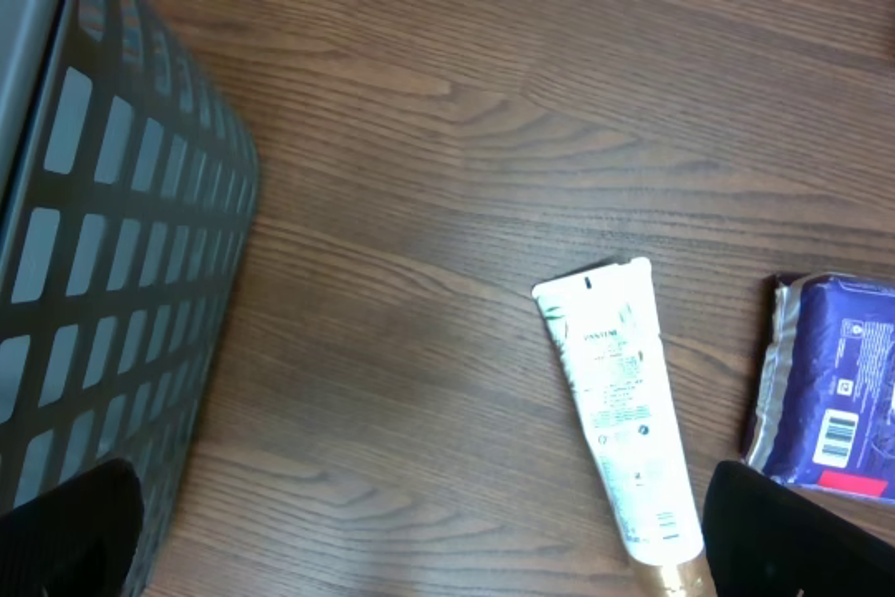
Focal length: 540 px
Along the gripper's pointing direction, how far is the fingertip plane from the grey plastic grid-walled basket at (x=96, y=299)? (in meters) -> 0.090 m
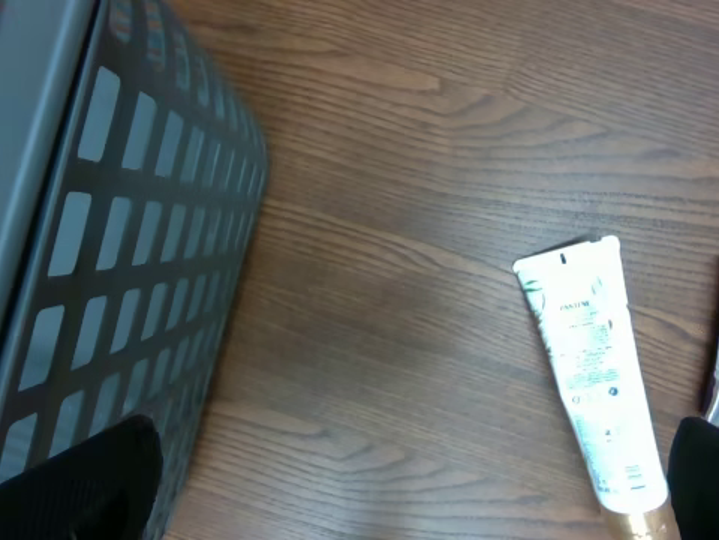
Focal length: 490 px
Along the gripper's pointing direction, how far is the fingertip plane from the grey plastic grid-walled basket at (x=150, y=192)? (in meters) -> 0.108 m
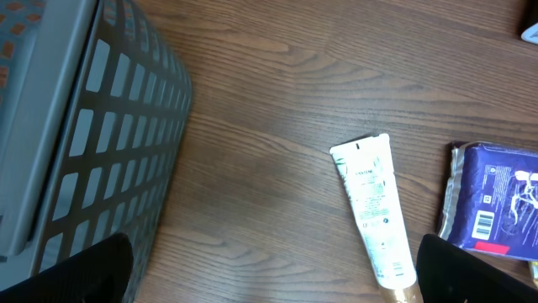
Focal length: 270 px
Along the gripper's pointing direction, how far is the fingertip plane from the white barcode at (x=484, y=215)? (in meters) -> 0.180 m
